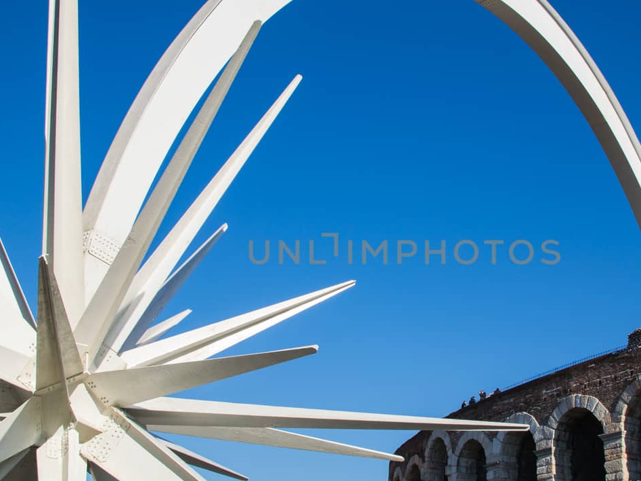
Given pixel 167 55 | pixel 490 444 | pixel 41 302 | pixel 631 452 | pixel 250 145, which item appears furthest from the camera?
pixel 490 444

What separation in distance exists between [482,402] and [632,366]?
6.16 m

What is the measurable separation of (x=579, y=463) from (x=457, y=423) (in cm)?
1518

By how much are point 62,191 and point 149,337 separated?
2.13 m

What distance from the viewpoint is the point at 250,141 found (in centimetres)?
892

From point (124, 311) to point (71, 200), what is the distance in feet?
4.18

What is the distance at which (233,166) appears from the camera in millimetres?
8747

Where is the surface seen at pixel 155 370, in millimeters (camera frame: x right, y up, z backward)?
(-1338, -1066, -6776)

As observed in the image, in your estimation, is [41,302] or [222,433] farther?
[222,433]

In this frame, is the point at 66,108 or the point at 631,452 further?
the point at 631,452

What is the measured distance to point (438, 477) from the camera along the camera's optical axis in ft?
87.0

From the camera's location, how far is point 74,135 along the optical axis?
731 centimetres

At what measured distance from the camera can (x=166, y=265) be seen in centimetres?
854

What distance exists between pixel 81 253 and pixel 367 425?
9.67 feet

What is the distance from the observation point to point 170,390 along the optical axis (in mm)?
6862

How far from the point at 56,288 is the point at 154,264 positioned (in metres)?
2.41

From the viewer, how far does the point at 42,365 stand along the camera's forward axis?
668 cm

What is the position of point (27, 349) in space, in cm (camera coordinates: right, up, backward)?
(-252, -94, -730)

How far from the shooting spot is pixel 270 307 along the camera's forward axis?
8234 mm

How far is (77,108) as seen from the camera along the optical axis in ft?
24.4

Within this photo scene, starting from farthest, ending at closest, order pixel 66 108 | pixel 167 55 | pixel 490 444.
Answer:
1. pixel 490 444
2. pixel 167 55
3. pixel 66 108

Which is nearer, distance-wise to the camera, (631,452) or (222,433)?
(222,433)

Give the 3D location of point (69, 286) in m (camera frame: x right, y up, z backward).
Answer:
(-2.16, -0.40, -7.26)
